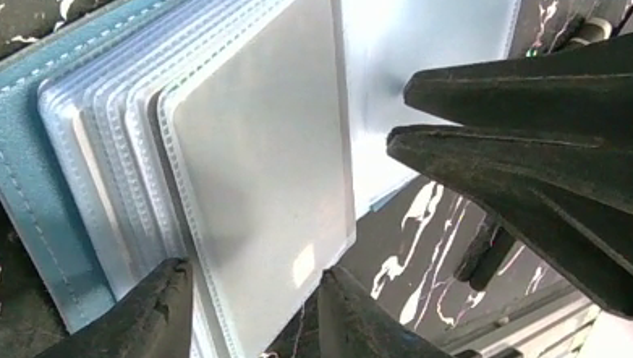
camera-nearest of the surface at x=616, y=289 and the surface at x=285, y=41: surface at x=285, y=41
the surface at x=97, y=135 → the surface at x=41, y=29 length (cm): 2.1
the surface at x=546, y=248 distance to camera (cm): 19.1
